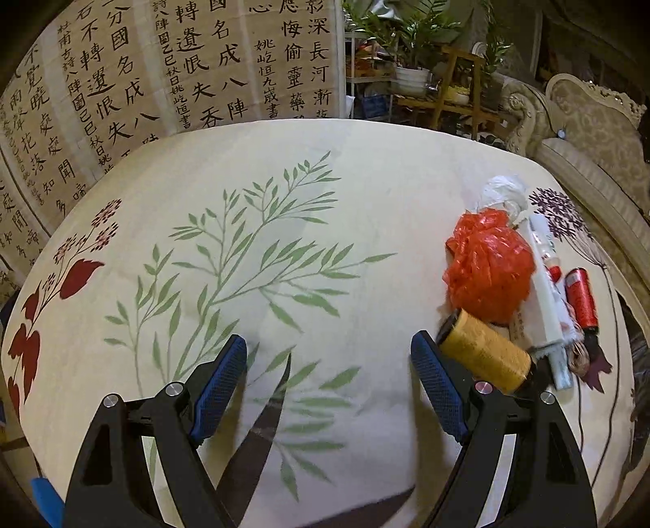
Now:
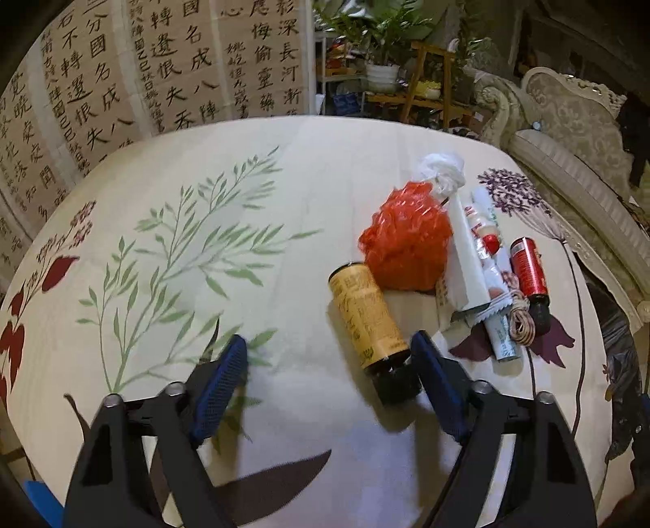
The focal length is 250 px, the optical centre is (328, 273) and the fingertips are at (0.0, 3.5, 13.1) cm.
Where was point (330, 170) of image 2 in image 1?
[392, 184]
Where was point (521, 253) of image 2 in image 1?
[576, 284]
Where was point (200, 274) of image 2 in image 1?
[261, 299]
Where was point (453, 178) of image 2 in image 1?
[518, 204]
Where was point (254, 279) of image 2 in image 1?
[329, 308]
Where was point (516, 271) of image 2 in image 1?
[572, 301]
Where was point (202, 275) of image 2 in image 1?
[265, 300]
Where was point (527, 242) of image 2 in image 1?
[580, 272]
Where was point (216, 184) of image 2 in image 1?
[266, 190]
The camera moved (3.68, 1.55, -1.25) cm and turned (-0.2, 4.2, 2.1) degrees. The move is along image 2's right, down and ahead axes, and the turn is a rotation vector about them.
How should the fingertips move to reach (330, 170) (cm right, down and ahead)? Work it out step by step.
Same point in image 1: (392, 184)
Lens distortion: too large to triangulate
Depth by eye ≈ 22.4 cm
Right of the camera ≈ 0.3 cm
Down from the camera ≈ -9.8 cm
Offset = (right, down, depth) − fingertips = (0.3, -9.8, 22.4) − (0.0, 3.5, 13.1) = (0.3, -13.3, 9.3) cm
Is that point where the fingertips would close? no
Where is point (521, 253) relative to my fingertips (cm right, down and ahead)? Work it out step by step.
Same point in image 1: (576, 284)
Lens distortion: too large to triangulate
Depth by eye ≈ 14.1 cm
Right of the camera ≈ 14.0 cm
Down from the camera ≈ -1.4 cm
Offset = (right, down, depth) − fingertips = (14.0, -1.4, 14.1) − (0.0, 3.5, 13.1) = (14.0, -4.9, 1.0) cm
Is that point where the fingertips would close? no
